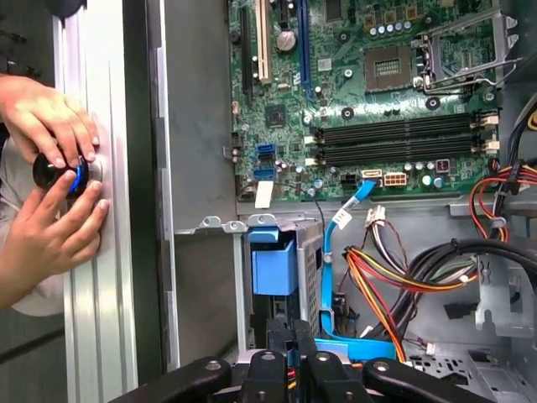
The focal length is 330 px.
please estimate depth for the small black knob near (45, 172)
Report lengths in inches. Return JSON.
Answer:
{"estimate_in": 15.9}
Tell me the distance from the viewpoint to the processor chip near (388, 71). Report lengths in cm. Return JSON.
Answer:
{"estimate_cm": 30.7}
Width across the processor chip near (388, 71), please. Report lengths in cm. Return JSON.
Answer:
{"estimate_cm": 4.0}
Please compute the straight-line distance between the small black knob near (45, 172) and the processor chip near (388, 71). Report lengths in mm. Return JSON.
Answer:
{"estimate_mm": 406}
